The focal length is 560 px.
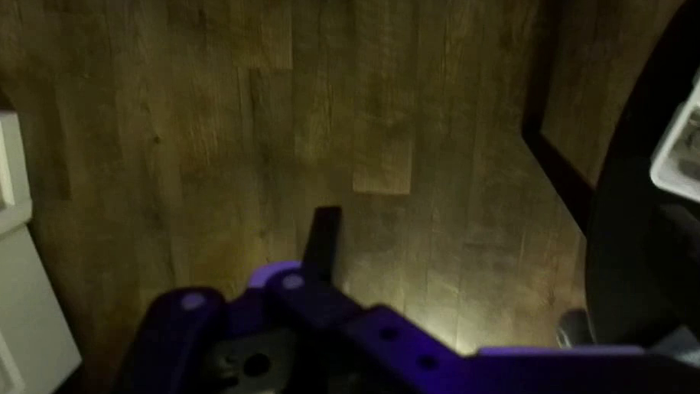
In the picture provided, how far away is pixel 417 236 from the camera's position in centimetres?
168.4

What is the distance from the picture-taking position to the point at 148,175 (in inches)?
67.88

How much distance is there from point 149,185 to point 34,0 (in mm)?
584

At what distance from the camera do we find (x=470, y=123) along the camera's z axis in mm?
1548

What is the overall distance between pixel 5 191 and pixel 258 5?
35.91 inches

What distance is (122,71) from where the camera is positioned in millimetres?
1625

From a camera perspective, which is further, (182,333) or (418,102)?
(418,102)

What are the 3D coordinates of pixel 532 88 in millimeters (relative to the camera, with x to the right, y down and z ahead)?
(499, -298, 1495)

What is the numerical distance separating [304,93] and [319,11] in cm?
22.8

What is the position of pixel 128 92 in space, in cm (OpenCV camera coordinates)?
(-62.5, -29.7, 164.3)

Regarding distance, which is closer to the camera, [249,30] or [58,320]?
[249,30]

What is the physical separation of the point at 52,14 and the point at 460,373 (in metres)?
1.803

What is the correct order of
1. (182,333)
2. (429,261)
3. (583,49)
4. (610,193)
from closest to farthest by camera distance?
(182,333) → (610,193) → (583,49) → (429,261)

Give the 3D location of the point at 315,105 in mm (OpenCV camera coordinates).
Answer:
(-95, -260, 1587)

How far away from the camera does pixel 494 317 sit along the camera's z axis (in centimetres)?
174.6

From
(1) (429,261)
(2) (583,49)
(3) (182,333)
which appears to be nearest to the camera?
(3) (182,333)

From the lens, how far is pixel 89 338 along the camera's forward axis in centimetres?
195.4

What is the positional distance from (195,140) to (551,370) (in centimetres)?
165.8

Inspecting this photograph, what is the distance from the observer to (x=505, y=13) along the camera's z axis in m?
1.444

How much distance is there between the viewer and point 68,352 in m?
1.967

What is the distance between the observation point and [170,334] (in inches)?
4.01

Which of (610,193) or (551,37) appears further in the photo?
(551,37)

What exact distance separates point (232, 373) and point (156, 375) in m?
0.027
